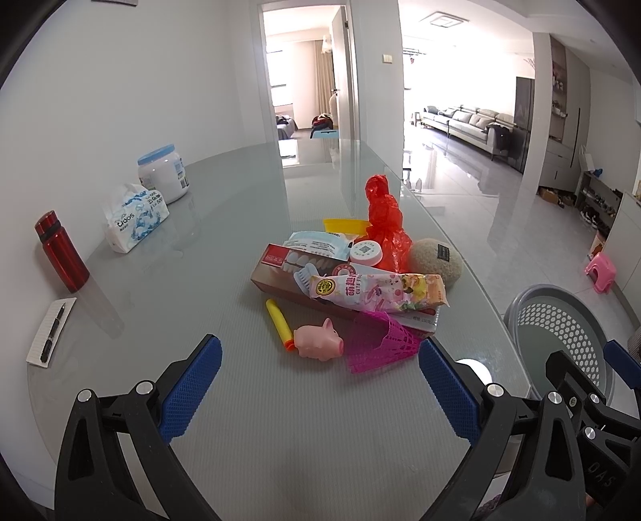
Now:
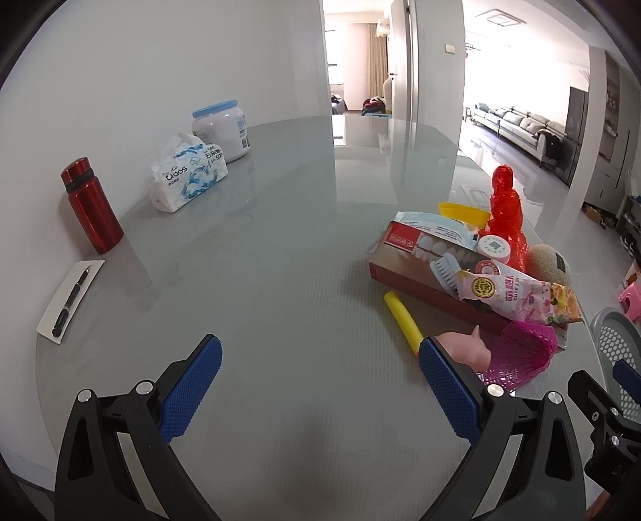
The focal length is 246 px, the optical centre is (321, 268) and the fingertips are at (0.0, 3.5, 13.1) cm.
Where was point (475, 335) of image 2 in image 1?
[326, 326]
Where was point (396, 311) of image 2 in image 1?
[272, 313]
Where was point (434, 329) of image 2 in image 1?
[298, 324]
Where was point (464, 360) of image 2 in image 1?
[312, 346]
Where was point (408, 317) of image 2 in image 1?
[280, 317]
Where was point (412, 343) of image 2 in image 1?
[282, 336]
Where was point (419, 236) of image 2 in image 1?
[288, 253]
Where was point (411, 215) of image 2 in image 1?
[297, 234]
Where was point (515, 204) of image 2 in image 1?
[385, 208]
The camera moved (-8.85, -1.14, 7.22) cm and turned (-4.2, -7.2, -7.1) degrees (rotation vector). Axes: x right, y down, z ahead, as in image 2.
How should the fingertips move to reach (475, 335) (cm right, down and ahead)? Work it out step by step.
Same point in image 1: (326, 326)
Lens distortion: too large to triangulate
Estimated depth ≈ 15.2 cm
Right of the camera ≈ 11.5 cm
Down from the camera ≈ 5.0 cm
From the fingertips = (right, down, depth) - fingertips = (11.5, 5.0, 15.2) - (0.0, 3.5, 13.1) = (11.5, 1.5, 2.1) cm
Is that point where the fingertips would close? no
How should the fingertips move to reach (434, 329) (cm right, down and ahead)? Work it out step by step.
Same point in image 1: (298, 324)
Lens distortion: too large to triangulate
Estimated depth ≈ 19.7 cm
Right of the camera ≈ 10.1 cm
Down from the camera ≈ 5.4 cm
From the fingertips = (right, down, depth) - fingertips = (10.1, 5.4, 19.7) - (0.0, 3.5, 13.1) = (10.1, 1.9, 6.6) cm
Is that point where the fingertips would close? no
